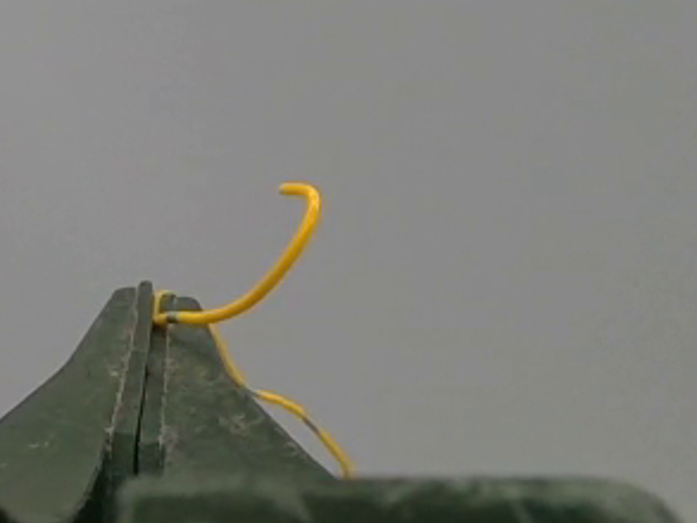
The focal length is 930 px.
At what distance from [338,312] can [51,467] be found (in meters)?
0.395

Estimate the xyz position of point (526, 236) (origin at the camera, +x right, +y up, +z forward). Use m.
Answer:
(0.083, 0.013, 0.464)

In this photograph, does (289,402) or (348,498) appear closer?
(348,498)

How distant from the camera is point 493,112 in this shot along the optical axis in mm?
448

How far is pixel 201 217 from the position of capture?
45.9cm

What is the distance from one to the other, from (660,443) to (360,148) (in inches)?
8.17

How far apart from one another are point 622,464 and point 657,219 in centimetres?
12.5

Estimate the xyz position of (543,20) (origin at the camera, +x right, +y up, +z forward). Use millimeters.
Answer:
(87, 110, 437)

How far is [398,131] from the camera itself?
0.451m

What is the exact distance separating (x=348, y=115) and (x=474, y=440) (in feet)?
0.578

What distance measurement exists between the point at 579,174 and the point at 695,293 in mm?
80

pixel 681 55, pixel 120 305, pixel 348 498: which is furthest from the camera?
pixel 681 55

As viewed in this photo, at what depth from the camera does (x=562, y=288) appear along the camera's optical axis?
47.1cm

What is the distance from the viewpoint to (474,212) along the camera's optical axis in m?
0.461

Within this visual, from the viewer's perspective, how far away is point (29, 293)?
0.465 meters

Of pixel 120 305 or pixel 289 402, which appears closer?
pixel 120 305

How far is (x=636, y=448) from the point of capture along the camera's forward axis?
49.2 cm

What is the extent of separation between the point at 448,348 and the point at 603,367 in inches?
2.92

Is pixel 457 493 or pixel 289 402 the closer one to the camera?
pixel 457 493

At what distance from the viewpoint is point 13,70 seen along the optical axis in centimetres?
44.1

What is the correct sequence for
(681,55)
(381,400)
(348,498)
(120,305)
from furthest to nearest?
1. (381,400)
2. (681,55)
3. (120,305)
4. (348,498)

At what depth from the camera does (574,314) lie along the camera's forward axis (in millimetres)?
475

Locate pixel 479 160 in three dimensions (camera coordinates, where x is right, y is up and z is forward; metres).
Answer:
(0.060, 0.048, 0.454)
